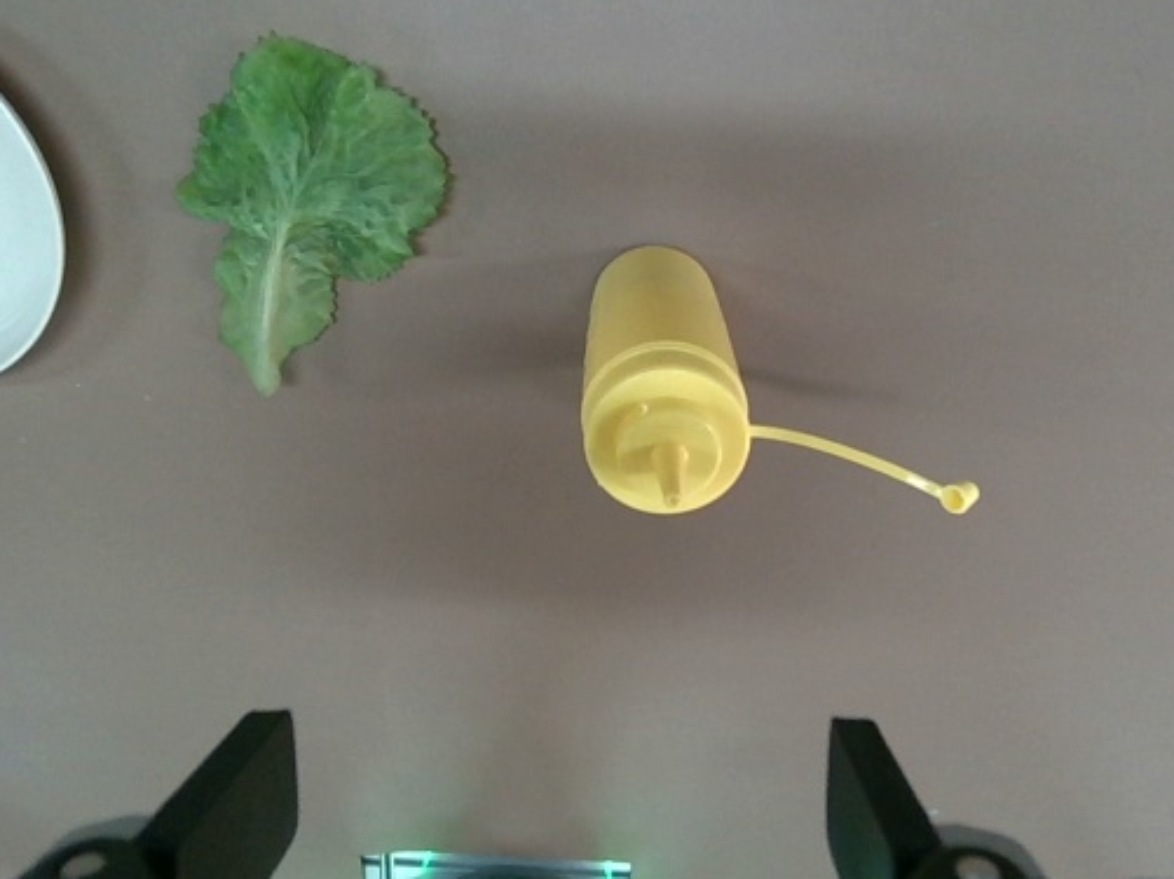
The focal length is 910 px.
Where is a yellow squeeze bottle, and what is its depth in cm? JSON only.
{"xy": [666, 430], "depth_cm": 32.5}
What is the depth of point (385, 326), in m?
0.491
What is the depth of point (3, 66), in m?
0.432
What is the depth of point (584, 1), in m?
0.423
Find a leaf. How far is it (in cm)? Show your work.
Pixel: (319, 165)
Opposite edges: (213, 266), (397, 89)
Apparent size = √((397 - 213)² + (266 - 89)²) = 255 px
Actual size ≈ 13.4 cm
Distance = focal length × actual size / apparent size = 910 × 13.4 / 255 = 47.8 cm
